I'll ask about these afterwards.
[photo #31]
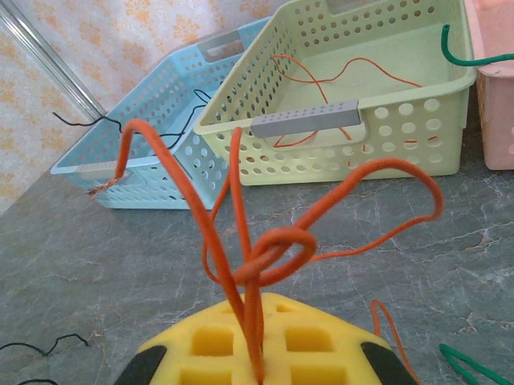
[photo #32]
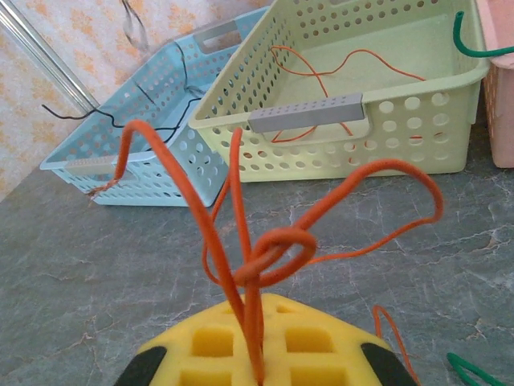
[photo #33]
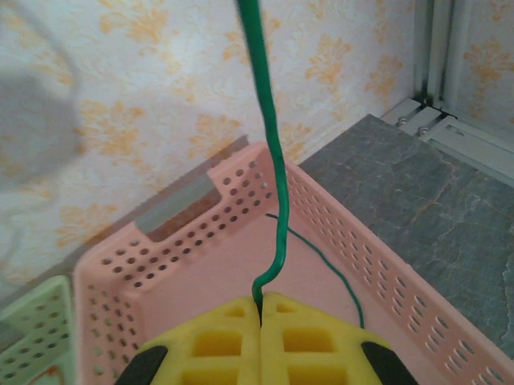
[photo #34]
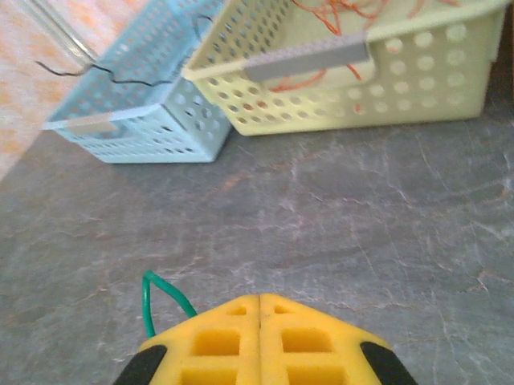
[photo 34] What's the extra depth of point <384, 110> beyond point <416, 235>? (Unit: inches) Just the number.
1.5
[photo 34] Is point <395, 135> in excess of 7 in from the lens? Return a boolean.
True
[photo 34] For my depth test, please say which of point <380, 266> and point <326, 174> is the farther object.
point <326, 174>
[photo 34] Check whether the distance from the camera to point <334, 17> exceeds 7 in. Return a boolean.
True
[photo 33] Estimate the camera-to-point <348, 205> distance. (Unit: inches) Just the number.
12.7
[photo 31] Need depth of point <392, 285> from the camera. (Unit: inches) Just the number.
7.7
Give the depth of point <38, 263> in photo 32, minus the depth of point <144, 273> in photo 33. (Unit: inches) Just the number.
2.6
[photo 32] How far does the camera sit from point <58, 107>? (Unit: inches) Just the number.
27.7
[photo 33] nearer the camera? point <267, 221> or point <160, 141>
point <160, 141>
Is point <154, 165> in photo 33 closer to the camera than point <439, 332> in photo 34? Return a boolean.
False
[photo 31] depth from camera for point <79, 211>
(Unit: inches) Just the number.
17.9
